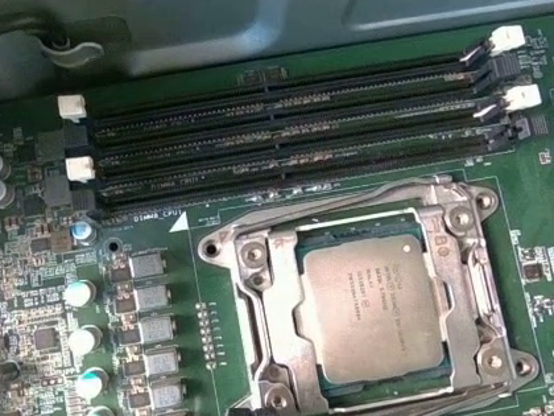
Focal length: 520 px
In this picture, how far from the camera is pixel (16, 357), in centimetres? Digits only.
16.0
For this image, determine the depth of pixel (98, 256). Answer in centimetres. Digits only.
16.9
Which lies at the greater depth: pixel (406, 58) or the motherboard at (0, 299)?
pixel (406, 58)
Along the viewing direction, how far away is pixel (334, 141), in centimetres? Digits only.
18.2
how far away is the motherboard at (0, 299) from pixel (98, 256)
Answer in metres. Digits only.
0.035
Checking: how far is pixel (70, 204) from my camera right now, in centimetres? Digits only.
16.6
